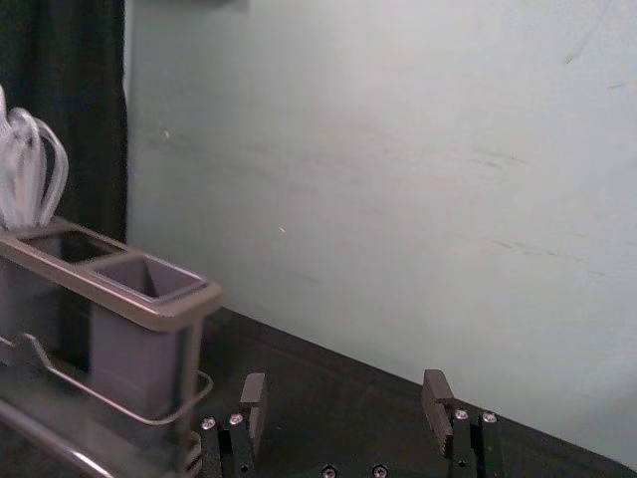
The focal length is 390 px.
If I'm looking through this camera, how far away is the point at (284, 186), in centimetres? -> 82.4 centimetres
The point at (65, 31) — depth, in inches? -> 30.9 inches
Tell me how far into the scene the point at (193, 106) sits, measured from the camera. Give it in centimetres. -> 85.7 centimetres
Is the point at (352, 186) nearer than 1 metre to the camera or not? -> yes
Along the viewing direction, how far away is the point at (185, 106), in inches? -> 34.0 inches
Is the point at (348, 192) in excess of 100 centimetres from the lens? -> no
